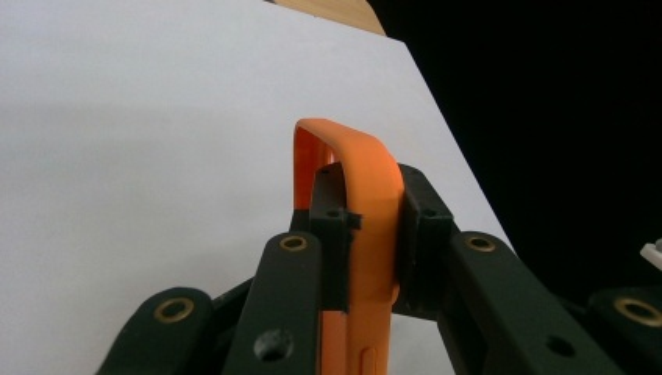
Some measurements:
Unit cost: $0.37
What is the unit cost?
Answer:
$0.37
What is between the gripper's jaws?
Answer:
an orange, rounded case-like object
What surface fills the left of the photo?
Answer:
a plain white sheet or board
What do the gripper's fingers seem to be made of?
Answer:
black plastic
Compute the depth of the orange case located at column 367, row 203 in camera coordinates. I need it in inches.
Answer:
approximately 3.3in
